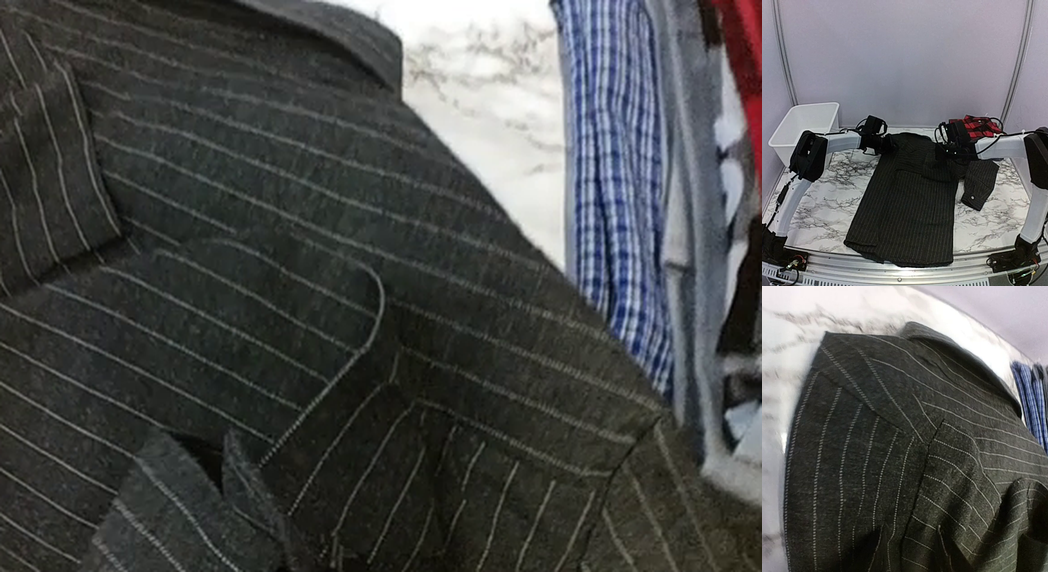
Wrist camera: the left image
is the blue-and-white checked shirt near (605, 155) closer than 50 centimeters to the camera
Answer:
Yes
What distance separates the blue-and-white checked shirt near (605, 155) from the greyish shirt near (687, 155) in centimeters?
Answer:
2.8 centimeters
Could you estimate how far the spot at pixel (645, 27) is from the camera in centimeters?
Answer:
21.8 centimeters
How far back from the lens is the greyish shirt near (687, 155) in centimeters?
Answer:
18.2 centimeters
What's the camera depth reading for the spot at pixel (620, 267) in centimeters?
Answer:
17.9 centimeters
the spot at pixel (190, 418) further from lens than the spot at pixel (387, 104)
Answer:
No
